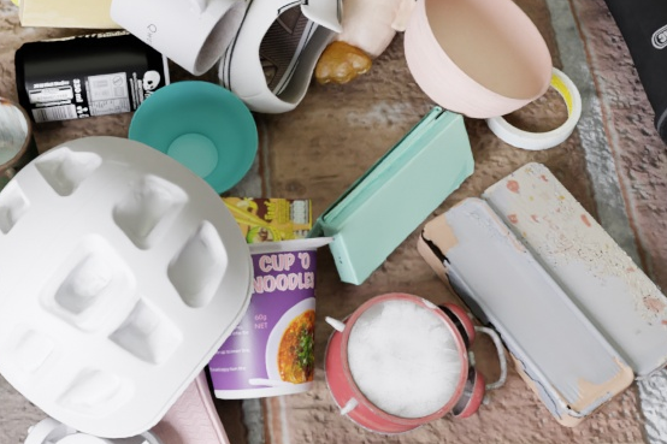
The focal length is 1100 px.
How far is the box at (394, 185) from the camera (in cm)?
101.2
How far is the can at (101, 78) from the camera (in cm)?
108.9
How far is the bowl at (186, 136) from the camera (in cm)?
105.9
